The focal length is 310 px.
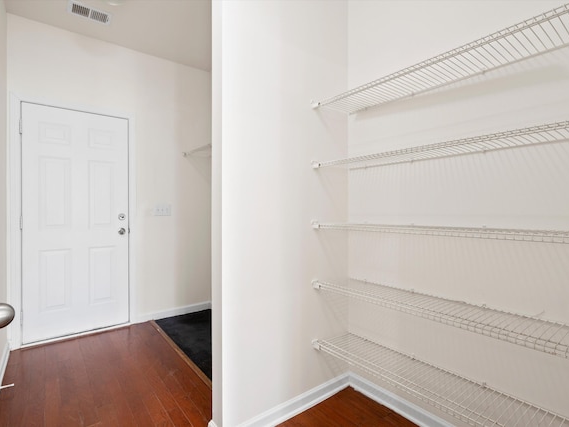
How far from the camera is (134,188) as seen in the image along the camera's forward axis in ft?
10.0

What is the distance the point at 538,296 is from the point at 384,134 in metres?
1.06

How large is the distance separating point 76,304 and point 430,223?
9.85 feet

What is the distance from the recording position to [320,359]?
184 cm

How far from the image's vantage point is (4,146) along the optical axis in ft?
7.65

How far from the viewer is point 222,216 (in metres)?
1.48

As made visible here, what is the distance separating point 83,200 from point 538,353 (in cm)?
334

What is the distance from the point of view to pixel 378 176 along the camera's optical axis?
1814 millimetres

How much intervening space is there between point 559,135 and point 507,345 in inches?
34.6

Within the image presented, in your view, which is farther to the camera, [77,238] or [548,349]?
[77,238]

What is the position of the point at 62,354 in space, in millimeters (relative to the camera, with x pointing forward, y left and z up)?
(2430, 1758, -1116)

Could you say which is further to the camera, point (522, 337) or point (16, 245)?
point (16, 245)

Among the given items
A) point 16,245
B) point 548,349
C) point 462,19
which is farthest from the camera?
point 16,245

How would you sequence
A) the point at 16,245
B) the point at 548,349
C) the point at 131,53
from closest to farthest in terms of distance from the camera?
1. the point at 548,349
2. the point at 16,245
3. the point at 131,53

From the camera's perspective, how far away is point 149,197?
10.3ft

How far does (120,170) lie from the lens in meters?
2.99

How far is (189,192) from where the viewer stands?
11.2ft

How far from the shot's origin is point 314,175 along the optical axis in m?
1.82

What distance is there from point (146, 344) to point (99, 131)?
1.99m

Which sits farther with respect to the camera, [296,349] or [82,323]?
[82,323]

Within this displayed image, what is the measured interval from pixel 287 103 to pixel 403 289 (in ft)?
3.98

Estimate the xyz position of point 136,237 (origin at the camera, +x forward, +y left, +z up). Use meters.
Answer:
(3.07, 1.48, -0.24)

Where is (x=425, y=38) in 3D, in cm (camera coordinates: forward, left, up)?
(158, -73, 91)
